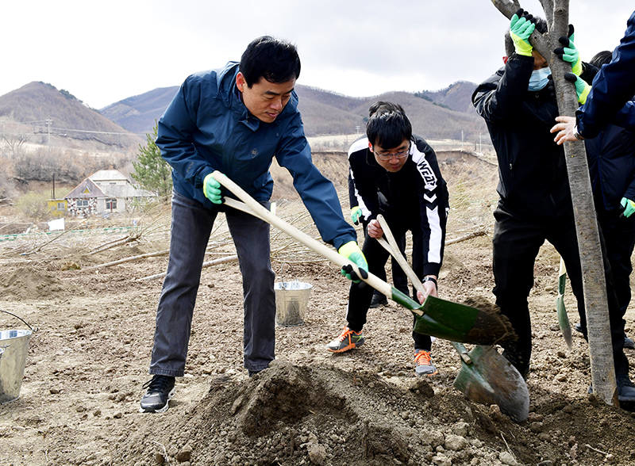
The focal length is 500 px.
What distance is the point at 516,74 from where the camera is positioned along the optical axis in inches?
89.9

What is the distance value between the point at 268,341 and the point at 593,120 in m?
1.87

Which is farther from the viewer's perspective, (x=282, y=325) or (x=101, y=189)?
(x=101, y=189)

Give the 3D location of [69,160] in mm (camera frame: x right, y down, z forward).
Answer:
(-27079, -7929, 54562)

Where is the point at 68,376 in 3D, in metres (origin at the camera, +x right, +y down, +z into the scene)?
(-1.60, 0.92, 3.21)

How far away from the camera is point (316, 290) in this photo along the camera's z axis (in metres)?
6.12

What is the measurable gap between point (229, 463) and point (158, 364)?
100cm

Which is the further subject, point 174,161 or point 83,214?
point 83,214

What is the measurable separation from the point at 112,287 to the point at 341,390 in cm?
501

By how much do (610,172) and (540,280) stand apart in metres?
3.01

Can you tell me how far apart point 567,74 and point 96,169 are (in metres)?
62.5

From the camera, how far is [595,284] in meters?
2.29

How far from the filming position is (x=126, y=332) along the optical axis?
4.27 meters

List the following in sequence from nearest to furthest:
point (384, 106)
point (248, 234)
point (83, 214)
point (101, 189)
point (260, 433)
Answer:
point (260, 433), point (248, 234), point (384, 106), point (83, 214), point (101, 189)

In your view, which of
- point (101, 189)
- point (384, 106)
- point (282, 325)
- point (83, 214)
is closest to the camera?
point (384, 106)

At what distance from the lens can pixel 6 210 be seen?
32438 millimetres

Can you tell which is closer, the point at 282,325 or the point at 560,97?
the point at 560,97

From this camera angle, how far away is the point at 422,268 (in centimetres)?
327

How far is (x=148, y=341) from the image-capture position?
4.00 meters

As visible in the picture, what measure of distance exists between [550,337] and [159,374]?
2.87 metres

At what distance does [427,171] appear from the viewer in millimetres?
2990

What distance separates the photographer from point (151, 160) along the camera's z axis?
1184 inches

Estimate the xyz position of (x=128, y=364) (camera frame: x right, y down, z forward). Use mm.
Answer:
(-1305, 910, 3461)
